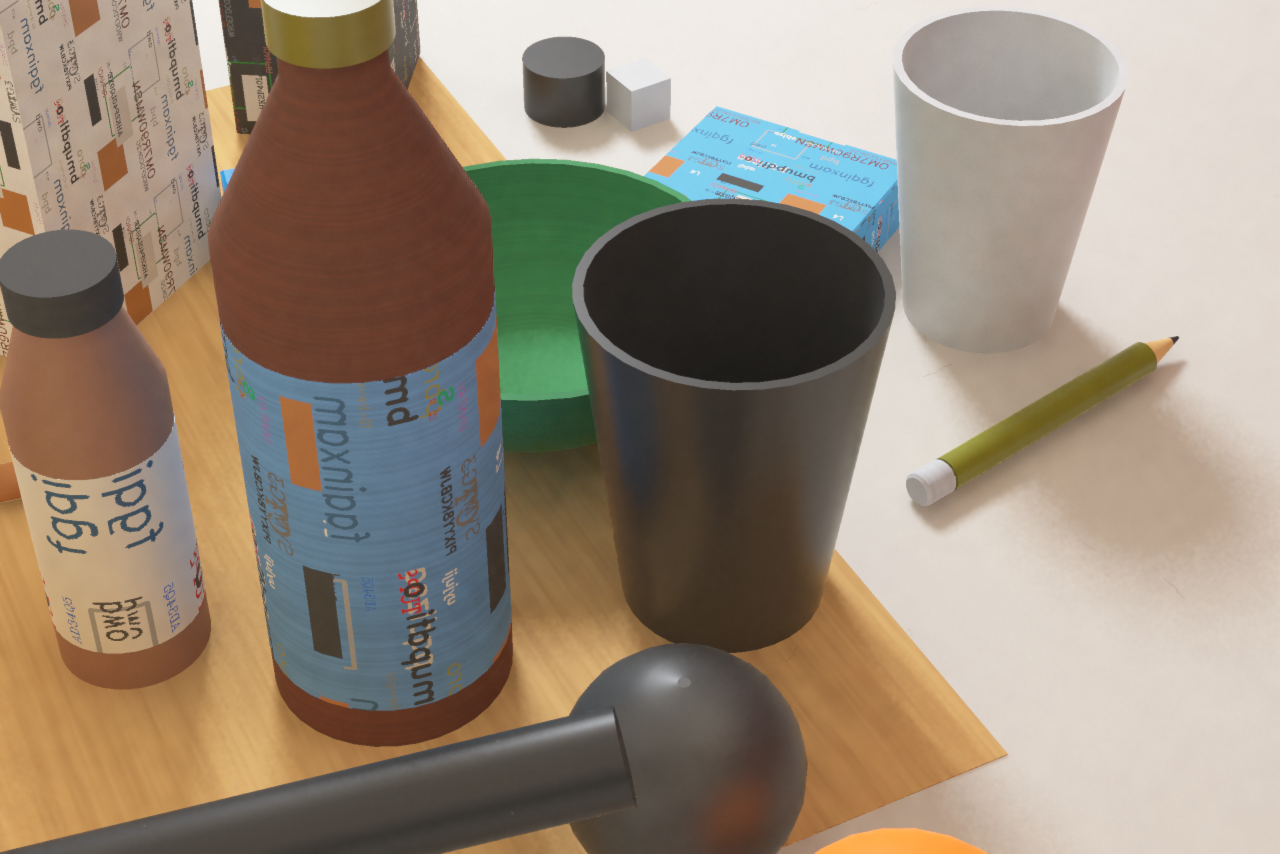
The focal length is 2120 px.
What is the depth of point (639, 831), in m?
0.521
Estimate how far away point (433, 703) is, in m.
0.591
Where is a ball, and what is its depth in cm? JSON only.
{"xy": [698, 755], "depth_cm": 51.9}
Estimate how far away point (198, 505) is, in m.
0.675
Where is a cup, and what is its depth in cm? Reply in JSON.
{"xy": [724, 453], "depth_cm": 56.3}
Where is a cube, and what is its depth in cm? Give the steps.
Pixel: (638, 94)
Endpoints: (606, 105), (670, 84)
Span in the image = √((670 - 606)² + (105 - 84)²) = 67 px
True span ≈ 2.7 cm
Distance from the camera = focal length × true span / span in the image = 2120 × 2.7 / 67 = 85.4 cm
